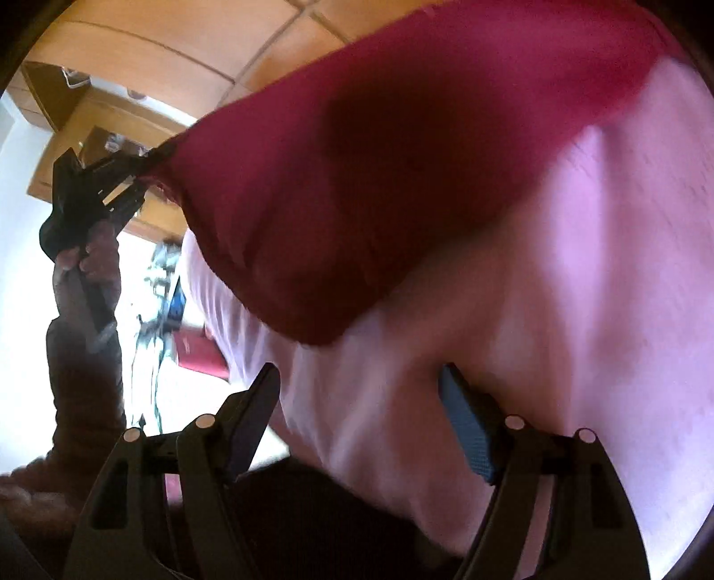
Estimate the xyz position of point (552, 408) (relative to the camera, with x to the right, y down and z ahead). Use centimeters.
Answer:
(7.0, 3.9, 7.4)

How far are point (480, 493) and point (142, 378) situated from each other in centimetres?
226.7

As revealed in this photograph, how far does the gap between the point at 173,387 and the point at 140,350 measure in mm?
400

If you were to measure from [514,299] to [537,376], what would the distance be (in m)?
0.031

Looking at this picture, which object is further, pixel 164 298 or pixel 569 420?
pixel 164 298

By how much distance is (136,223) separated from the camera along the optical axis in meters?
1.500

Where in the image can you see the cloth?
(379,179)

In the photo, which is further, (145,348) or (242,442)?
(145,348)

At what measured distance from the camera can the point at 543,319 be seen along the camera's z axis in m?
0.084

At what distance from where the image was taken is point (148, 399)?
1553mm

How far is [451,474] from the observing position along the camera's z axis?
9.1 cm

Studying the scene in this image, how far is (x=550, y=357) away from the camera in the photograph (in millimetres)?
79

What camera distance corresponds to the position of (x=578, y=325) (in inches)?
2.91

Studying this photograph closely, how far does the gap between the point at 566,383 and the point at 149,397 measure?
2323mm

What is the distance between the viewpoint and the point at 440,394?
0.346ft

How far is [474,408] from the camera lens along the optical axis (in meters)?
0.078

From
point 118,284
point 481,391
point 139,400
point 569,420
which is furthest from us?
point 139,400

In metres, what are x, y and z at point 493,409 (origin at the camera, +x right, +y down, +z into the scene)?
(0.045, 0.036, 0.077)
